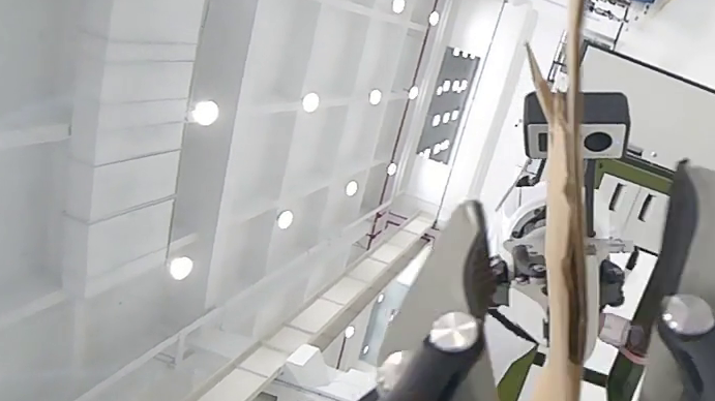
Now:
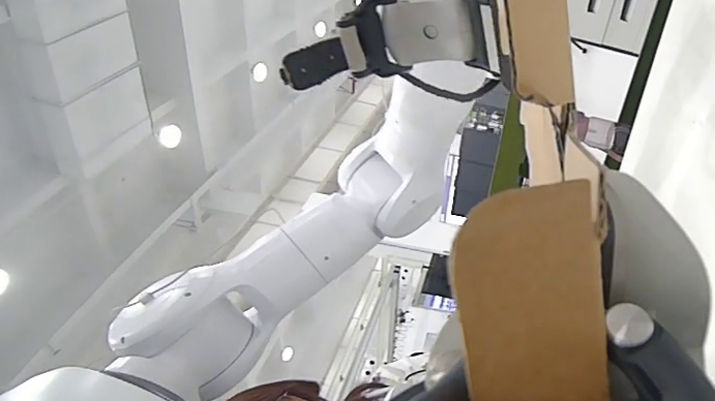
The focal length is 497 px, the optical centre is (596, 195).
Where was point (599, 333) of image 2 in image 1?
moved
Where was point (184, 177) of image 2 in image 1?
[181, 310]
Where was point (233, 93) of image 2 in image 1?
[253, 235]
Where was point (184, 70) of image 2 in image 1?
[214, 210]
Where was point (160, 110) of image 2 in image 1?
[180, 241]
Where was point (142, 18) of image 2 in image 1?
[191, 157]
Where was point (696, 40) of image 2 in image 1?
out of view
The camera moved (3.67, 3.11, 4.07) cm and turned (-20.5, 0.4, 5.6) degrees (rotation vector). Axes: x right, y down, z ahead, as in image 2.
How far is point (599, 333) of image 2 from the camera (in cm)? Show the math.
Same point in image 1: it moved, so can't triangulate
Depth ~ 8.1 cm
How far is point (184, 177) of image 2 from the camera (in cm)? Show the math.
Same point in image 1: (181, 310)
Lens distortion: too large to triangulate
Depth ~ 450.7 cm
